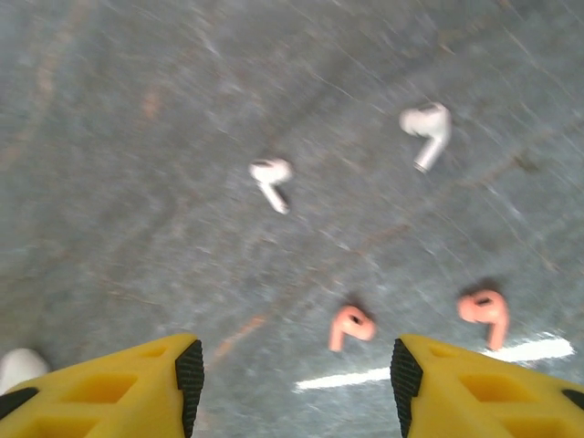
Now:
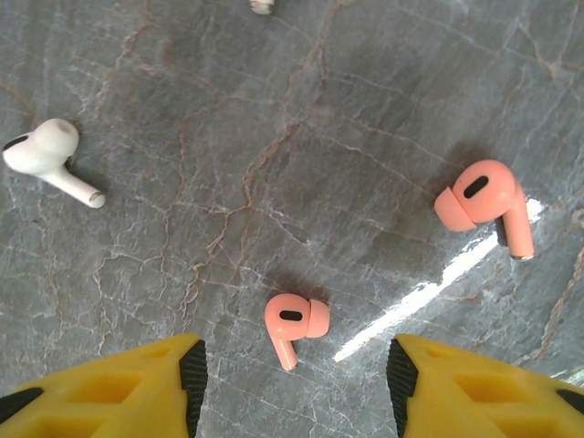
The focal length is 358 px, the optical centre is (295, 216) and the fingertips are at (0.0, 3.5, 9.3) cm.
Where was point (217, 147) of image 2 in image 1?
[360, 216]
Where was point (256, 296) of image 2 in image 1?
[336, 300]
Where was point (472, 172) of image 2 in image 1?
[484, 293]
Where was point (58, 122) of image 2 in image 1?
[290, 165]
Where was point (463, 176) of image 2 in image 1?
[478, 292]
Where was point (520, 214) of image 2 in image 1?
[501, 328]
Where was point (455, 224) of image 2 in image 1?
[465, 316]
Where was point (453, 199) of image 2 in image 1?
[469, 303]
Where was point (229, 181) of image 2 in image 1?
[357, 235]
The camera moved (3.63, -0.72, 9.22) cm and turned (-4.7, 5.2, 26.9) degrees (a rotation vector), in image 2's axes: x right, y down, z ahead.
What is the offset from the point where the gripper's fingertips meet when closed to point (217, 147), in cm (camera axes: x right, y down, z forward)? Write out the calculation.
In image 1: (360, 216)
Lens distortion: small
Corrected for the turn = (360, 216) rotated by (4.7, -5.2, -26.9) degrees = (315, 166)
Shift in x = 315 - 217 = 98 px
Pixels from centre = 315 - 295 = 20 px
Depth = (focal length × move right - pixels from centre × move ahead) / shift = (358 × 3.63 - 20 × 9.22) / 98 = (1299.54 - 184.4) / 98 = 1115.14 / 98 = 11.4 cm
Right of the camera = (x - centre x) × depth / focal length = (217 - 295) × 11.4 / 358 = -2.5 cm
Down from the camera = (y - centre y) × depth / focal length = (147 - 216) × 11.4 / 358 = -2.2 cm
From the fingertips = (right, down, depth) - fingertips = (-2.5, -2.2, 11.4) - (0.0, 3.5, 9.3) = (-2.5, -5.7, 2.1) cm
Would the fingertips close on that exact spot? no
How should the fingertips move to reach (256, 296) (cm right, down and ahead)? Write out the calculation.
In image 1: (336, 300)
Lens distortion: small
Corrected for the turn = (336, 300) rotated by (4.7, -5.2, -26.9) degrees = (330, 250)
Shift in x = 330 - 256 = 74 px
Pixels from centre = 330 - 295 = 35 px
Depth = (focal length × move right - pixels from centre × move ahead) / shift = (358 × 3.63 - 35 × 9.22) / 74 = (1299.54 - 322.7) / 74 = 976.84 / 74 = 13.2 cm
Right of the camera = (x - centre x) × depth / focal length = (256 - 295) × 13.2 / 358 = -1.4 cm
Down from the camera = (y - centre y) × depth / focal length = (296 - 216) × 13.2 / 358 = 2.9 cm
From the fingertips = (right, down, depth) - fingertips = (-1.4, 2.9, 13.2) - (0.0, 3.5, 9.3) = (-1.4, -0.6, 3.9) cm
Would the fingertips close on that exact spot? no
